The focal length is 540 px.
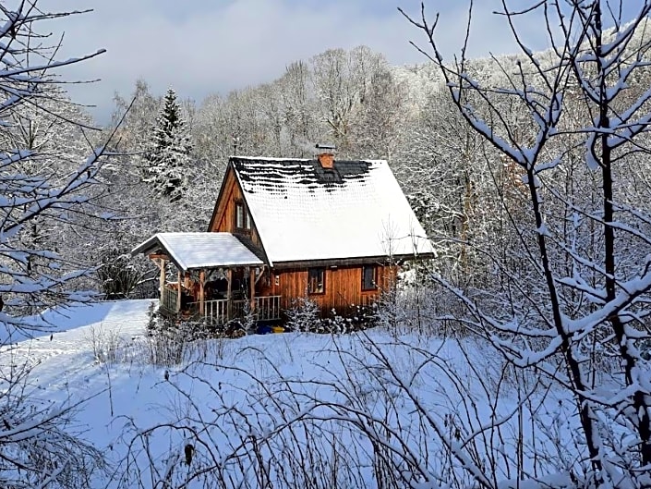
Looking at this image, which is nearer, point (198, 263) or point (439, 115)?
point (198, 263)

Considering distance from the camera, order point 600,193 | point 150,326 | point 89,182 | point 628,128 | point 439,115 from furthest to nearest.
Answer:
point 439,115, point 150,326, point 600,193, point 89,182, point 628,128

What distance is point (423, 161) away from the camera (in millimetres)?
23481

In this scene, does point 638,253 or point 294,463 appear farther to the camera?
point 638,253

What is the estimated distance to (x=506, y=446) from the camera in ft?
12.7

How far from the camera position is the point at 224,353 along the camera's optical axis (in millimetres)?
8964

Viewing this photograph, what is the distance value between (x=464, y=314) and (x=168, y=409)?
14.2 ft

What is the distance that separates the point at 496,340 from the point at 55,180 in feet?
10.4

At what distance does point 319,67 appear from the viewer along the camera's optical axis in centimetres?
3793

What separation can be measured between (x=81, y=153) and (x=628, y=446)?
25.9 m

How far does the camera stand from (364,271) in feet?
55.3

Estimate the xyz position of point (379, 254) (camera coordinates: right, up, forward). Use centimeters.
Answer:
(163, -31, 1649)

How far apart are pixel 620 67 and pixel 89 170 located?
7.08 ft

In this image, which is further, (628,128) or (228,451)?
(228,451)

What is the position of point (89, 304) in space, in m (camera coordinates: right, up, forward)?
(-1.31, -0.33, 2.88)

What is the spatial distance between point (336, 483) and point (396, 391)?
11.1 ft

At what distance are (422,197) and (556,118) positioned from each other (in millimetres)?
21534

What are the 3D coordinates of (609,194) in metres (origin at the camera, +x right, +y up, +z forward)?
(0.72, 0.13, 1.42)

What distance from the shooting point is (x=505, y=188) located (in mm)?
10191

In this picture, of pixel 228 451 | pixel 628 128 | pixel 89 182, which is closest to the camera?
pixel 628 128

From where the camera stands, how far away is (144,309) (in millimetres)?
18033

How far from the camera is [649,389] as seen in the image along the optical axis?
139 cm

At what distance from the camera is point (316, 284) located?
16.3m
